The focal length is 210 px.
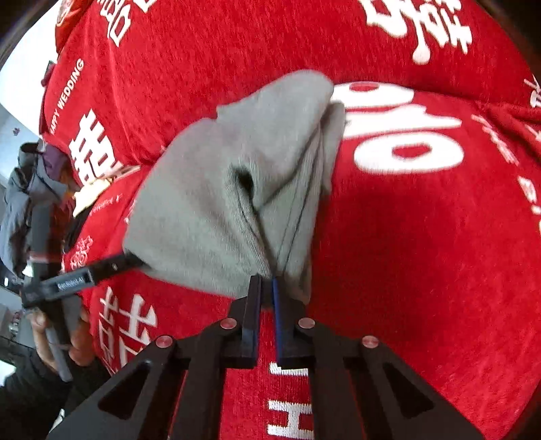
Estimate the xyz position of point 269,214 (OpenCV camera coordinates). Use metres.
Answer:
(0.002, -0.010, 0.138)

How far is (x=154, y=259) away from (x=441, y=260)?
0.24 m

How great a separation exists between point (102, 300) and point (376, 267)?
0.39 metres

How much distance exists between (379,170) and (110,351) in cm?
40.9

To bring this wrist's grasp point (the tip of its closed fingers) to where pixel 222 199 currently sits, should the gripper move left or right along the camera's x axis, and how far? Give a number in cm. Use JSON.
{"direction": "left", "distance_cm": 3.4}

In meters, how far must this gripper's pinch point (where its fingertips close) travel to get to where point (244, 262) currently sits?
0.02

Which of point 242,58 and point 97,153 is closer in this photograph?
point 242,58

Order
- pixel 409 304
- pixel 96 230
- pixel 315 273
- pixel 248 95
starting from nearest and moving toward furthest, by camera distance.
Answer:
1. pixel 409 304
2. pixel 315 273
3. pixel 248 95
4. pixel 96 230

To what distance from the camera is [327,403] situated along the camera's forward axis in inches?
1.58

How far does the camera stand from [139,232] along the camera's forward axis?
0.19 m

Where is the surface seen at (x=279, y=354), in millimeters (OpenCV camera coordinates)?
(5, 44, 64)

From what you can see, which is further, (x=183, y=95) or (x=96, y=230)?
(x=96, y=230)

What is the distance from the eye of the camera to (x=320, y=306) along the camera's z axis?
124 mm

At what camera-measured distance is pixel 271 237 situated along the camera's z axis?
0.13 meters

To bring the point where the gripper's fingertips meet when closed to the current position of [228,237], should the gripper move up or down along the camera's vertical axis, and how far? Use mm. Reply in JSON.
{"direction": "up", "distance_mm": 31}

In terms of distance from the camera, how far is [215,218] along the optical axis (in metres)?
0.15

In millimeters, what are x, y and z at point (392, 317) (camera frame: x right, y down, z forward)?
(75, 53, 99)

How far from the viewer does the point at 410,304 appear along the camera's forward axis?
9.7 cm

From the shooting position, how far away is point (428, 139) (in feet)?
0.48

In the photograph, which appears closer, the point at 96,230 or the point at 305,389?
the point at 305,389

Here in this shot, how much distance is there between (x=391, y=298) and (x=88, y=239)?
713 mm

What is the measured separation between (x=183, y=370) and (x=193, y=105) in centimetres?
37.5

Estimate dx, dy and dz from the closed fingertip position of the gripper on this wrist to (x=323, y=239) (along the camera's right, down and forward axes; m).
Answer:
(0.040, -0.029, 0.017)

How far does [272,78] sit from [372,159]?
0.19 metres

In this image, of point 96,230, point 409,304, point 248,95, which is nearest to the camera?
point 409,304

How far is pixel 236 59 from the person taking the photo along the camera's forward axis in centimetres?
21.8

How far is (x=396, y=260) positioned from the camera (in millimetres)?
114
